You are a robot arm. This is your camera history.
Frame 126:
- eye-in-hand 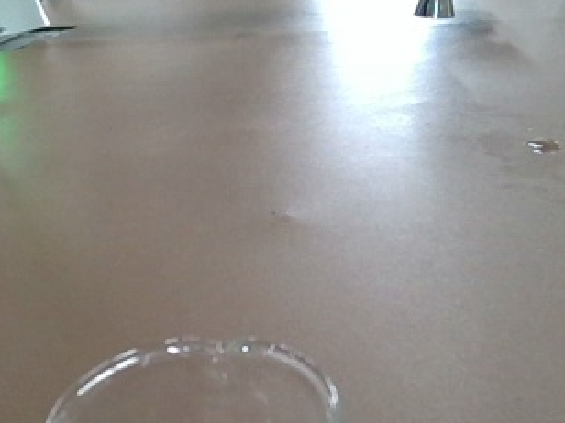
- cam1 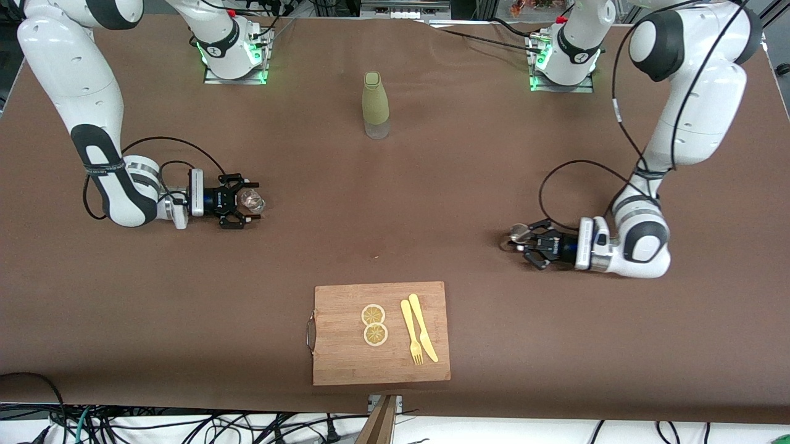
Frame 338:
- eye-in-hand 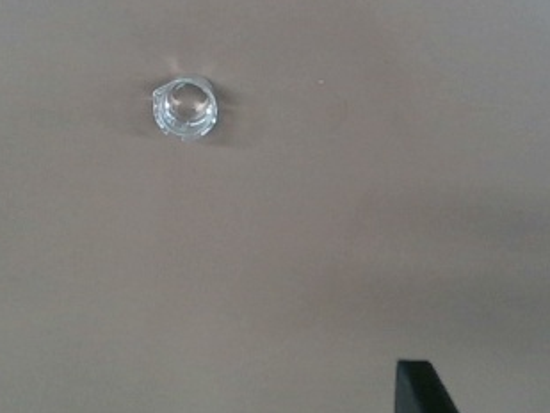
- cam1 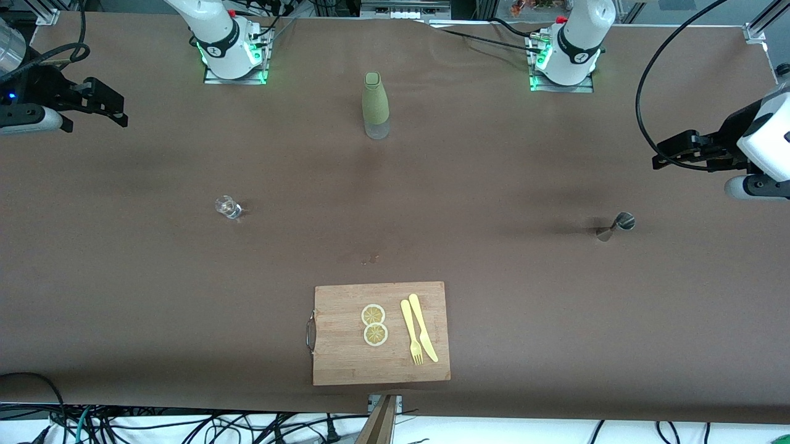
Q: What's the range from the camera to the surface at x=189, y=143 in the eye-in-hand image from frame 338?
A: The depth of the surface at x=189, y=143 in the eye-in-hand image from frame 338 is 595 millimeters.
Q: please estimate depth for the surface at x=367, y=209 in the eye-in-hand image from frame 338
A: The surface at x=367, y=209 in the eye-in-hand image from frame 338 has a depth from the camera of 615 millimeters.
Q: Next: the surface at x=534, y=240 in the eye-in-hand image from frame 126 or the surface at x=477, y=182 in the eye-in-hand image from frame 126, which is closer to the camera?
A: Weighing the surface at x=534, y=240 in the eye-in-hand image from frame 126 against the surface at x=477, y=182 in the eye-in-hand image from frame 126 for camera distance, the nearer is the surface at x=534, y=240 in the eye-in-hand image from frame 126.
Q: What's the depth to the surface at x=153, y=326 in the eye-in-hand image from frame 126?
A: In camera coordinates, the surface at x=153, y=326 in the eye-in-hand image from frame 126 has a depth of 254 millimeters.
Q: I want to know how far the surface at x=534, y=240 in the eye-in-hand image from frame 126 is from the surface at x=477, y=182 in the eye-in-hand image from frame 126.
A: The surface at x=477, y=182 in the eye-in-hand image from frame 126 lies at a distance from the surface at x=534, y=240 in the eye-in-hand image from frame 126 of about 72 millimeters.
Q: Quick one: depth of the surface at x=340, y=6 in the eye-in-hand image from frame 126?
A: Relative to the camera, the surface at x=340, y=6 in the eye-in-hand image from frame 126 sits at a depth of 1066 millimeters.
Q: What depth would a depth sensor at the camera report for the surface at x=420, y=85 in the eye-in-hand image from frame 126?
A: The camera's distance to the surface at x=420, y=85 in the eye-in-hand image from frame 126 comes out to 579 millimeters.
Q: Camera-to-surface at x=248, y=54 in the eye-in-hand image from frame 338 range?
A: Judging by eye, the surface at x=248, y=54 in the eye-in-hand image from frame 338 is 572 millimeters from the camera.
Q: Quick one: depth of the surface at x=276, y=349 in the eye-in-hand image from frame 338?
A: The estimated depth of the surface at x=276, y=349 in the eye-in-hand image from frame 338 from the camera is 656 millimeters.
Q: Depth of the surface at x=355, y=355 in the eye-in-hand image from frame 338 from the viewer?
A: The estimated depth of the surface at x=355, y=355 in the eye-in-hand image from frame 338 from the camera is 658 millimeters.
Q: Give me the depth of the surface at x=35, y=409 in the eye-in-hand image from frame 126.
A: The estimated depth of the surface at x=35, y=409 in the eye-in-hand image from frame 126 from the camera is 211 millimeters.
